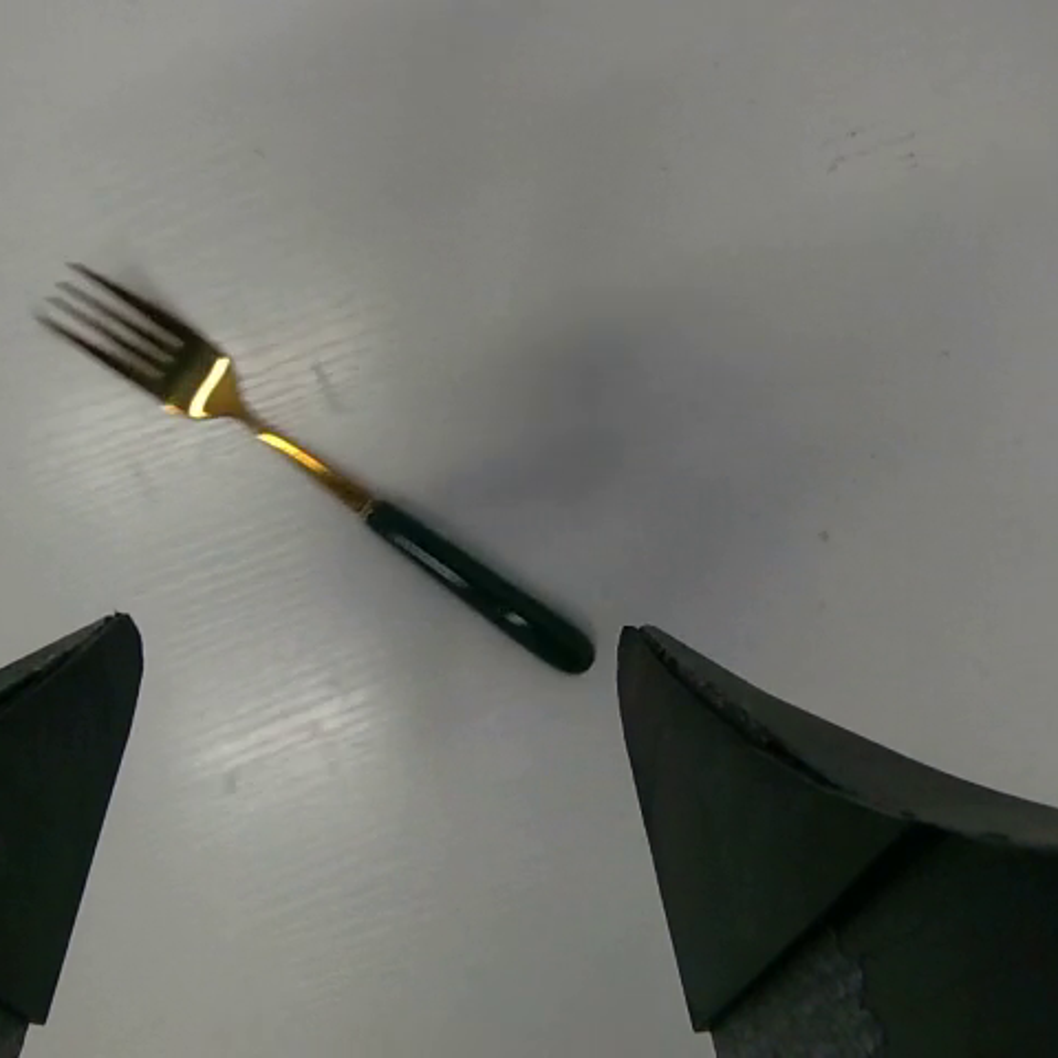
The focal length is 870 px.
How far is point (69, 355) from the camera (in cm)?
25.5
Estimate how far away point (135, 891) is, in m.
0.290
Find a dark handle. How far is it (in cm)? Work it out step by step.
Location: (479, 587)
Edges: (365, 513), (591, 664)
Span in pixels = √((591 - 365)² + (664 - 513)²) = 272 px
True span ≈ 8.4 cm
Distance = focal length × true span / span in pixels = 870 × 8.4 / 272 = 26.9 cm
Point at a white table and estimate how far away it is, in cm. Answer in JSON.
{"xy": [765, 221], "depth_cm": 24.8}
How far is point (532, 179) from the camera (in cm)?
24.6
